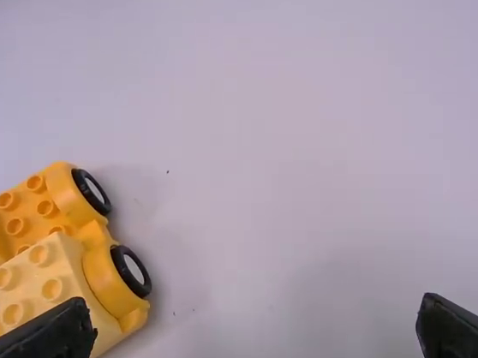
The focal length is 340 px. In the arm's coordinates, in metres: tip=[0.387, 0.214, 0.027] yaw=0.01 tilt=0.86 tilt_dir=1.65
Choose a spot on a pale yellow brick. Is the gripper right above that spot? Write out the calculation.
Pale yellow brick: pixel (33, 277)
Going straight down, the gripper lands at: (266, 323)
Error right in the picture ≈ -0.090 m
Error up in the picture ≈ 0.016 m
Picture right, in the arm's axes = (cos(yaw), sin(yaw)) = (cos(0.01), sin(0.01)) = (1.000, 0.010)
Picture up, in the arm's axes = (-sin(yaw), cos(yaw)) = (-0.010, 1.000)
Move = error right · picture right + error up · picture up = -0.090 · (1.000, 0.010) + 0.016 · (-0.010, 1.000) = (-0.090, 0.015) m
Goal = tip + move = (0.387, 0.214) + (-0.090, 0.015) = (0.297, 0.229) m
Distance to move = √((-0.090)² + 0.015²) = 0.091 m
Lined up (within 0.02 m)? 0.091 ≥ 0.02, so no
